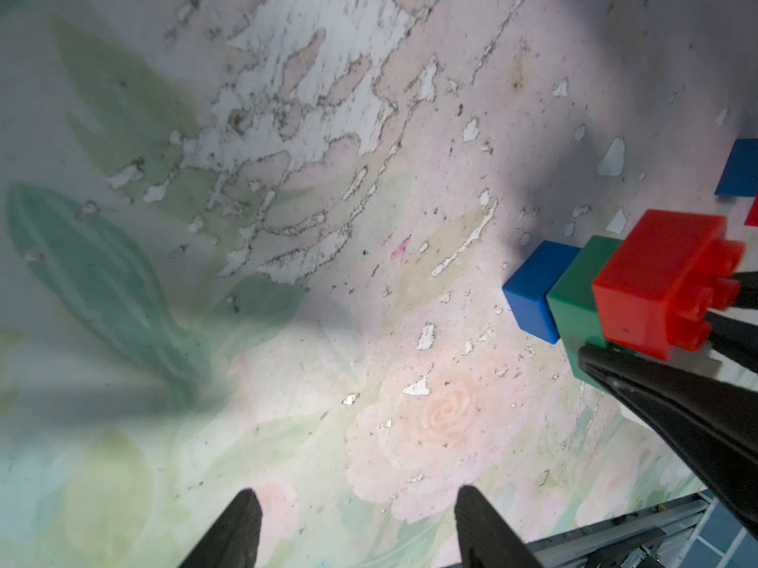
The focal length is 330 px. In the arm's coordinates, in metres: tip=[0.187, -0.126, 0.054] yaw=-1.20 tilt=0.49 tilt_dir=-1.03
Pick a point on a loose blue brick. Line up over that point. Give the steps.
Loose blue brick: pixel (752, 172)
Where the gripper would land: (307, 402)
Error right in the picture ≈ 0.284 m
Error up in the picture ≈ 0.071 m
Picture right, in the arm's axes = (cos(yaw), sin(yaw)) = (cos(-1.20), sin(-1.20)) = (0.362, -0.932)
Picture up, in the arm's axes = (-sin(yaw), cos(yaw)) = (0.932, 0.362)
Move = error right × picture right + error up × picture up = 0.284 × (0.362, -0.932) + 0.071 × (0.932, 0.362) = (0.169, -0.239) m
New position = tip + move = (0.187, -0.126) + (0.169, -0.239) = (0.356, -0.365) m
Length of the move = √(0.169² + (-0.239)²) = 0.293 m
Lined up before the move (within 0.02 m)? 0.293 ≥ 0.02, so no
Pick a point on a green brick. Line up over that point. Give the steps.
Green brick: pixel (577, 297)
Where the gripper would land: (307, 402)
Error right in the picture ≈ 0.094 m
Error up in the picture ≈ 0.035 m
Picture right, in the arm's axes = (cos(yaw), sin(yaw)) = (cos(-1.20), sin(-1.20)) = (0.362, -0.932)
Picture up, in the arm's axes = (-sin(yaw), cos(yaw)) = (0.932, 0.362)
Move = error right × picture right + error up × picture up = 0.094 × (0.362, -0.932) + 0.035 × (0.932, 0.362) = (0.067, -0.075) m
New position = tip + move = (0.187, -0.126) + (0.067, -0.075) = (0.254, -0.201) m
Length of the move = √(0.067² + (-0.075)²) = 0.101 m
Lined up before the move (within 0.02 m)? 0.101 ≥ 0.02, so no
